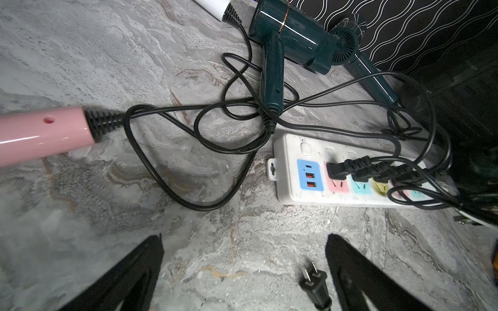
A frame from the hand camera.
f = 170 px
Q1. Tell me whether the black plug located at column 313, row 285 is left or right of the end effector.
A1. right

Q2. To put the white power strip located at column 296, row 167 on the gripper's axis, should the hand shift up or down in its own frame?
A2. down

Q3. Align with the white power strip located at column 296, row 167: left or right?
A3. right

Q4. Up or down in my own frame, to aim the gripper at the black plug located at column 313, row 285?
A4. down

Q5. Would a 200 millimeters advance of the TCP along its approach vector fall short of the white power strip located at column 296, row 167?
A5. no

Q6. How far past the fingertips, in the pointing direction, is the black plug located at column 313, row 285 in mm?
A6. approx. 36 millimeters

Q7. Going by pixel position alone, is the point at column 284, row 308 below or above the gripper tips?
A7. below

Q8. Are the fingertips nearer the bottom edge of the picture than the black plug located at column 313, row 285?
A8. no

